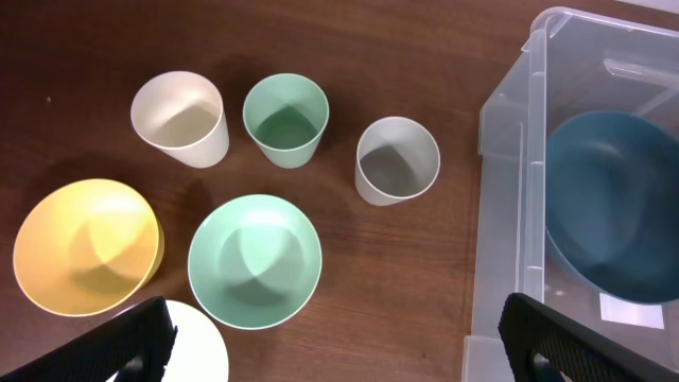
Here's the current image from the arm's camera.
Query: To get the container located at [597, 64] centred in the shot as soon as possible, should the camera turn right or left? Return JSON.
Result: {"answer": "right"}
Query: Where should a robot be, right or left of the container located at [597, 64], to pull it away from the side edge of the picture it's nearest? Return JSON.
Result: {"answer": "left"}
